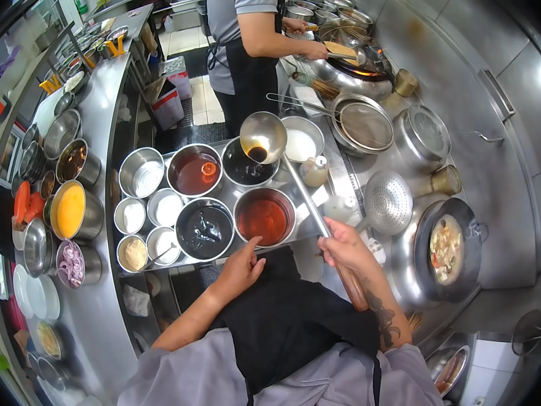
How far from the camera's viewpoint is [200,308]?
370 millimetres

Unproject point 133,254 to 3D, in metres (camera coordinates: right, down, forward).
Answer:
(-0.460, 0.178, 0.582)

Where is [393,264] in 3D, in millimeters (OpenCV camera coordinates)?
(527, 267, 757)

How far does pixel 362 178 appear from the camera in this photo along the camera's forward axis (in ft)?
2.759

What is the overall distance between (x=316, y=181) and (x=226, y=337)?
444mm

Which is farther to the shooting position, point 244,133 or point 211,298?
point 244,133

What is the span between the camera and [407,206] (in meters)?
0.751

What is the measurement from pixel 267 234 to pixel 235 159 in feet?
0.900

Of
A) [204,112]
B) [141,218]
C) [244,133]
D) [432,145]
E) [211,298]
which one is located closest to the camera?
[211,298]

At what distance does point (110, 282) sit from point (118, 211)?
9.57 inches

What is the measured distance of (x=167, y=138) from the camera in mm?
1567

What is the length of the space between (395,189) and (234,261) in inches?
28.43

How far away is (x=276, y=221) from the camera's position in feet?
2.264

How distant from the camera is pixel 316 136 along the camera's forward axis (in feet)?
2.252

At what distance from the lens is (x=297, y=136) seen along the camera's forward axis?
0.678m

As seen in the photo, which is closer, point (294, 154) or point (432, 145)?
point (294, 154)

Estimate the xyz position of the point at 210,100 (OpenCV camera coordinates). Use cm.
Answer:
(-53.1, -90.9, 164.0)

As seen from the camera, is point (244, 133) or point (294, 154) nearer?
point (244, 133)

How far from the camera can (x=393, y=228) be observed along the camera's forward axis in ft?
2.425

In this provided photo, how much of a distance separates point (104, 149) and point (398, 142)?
131.7cm

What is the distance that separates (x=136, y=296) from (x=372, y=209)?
3.664 feet

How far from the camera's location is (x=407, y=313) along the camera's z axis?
0.721 metres

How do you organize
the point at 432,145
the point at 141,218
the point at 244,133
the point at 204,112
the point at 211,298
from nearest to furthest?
the point at 211,298
the point at 244,133
the point at 141,218
the point at 432,145
the point at 204,112
